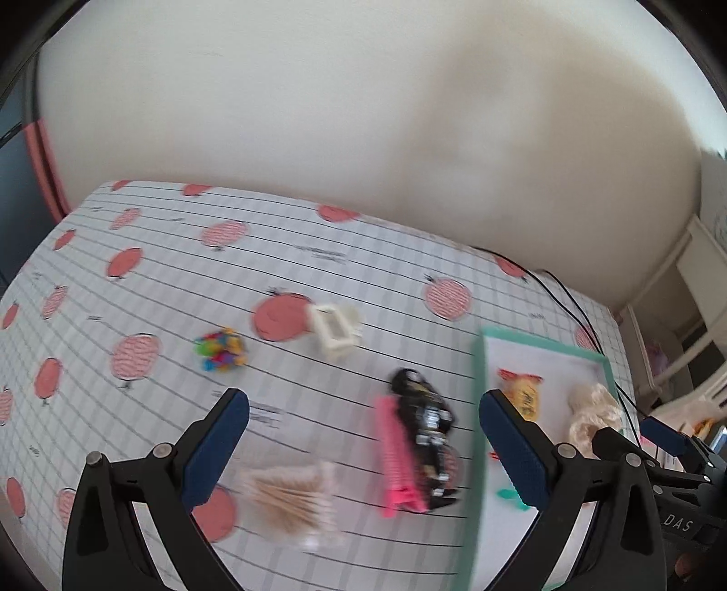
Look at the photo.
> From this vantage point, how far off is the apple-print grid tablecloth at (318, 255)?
14.0 inches
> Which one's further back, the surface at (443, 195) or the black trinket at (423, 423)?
the surface at (443, 195)
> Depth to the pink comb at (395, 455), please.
7.9 inches
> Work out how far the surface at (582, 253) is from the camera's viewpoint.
16.1 inches
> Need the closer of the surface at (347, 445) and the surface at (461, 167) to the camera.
the surface at (347, 445)
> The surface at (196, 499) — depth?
2.2 inches
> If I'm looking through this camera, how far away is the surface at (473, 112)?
12.1 inches
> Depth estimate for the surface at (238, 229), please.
14.5 inches
